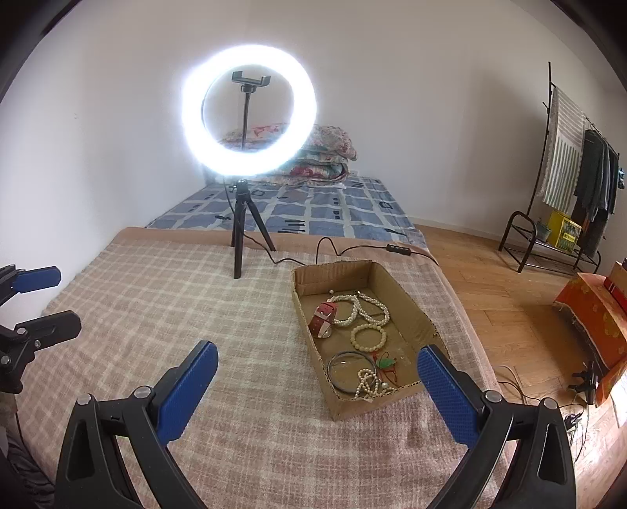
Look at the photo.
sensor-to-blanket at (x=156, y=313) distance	14.9 in.
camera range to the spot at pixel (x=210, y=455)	8.0 in.
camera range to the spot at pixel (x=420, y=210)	66.6 in.
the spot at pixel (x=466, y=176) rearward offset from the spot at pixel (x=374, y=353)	44.5 in.
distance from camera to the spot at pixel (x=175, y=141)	31.6 in.
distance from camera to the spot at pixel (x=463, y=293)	41.3 in.
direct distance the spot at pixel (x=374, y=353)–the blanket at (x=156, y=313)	15.4 in.
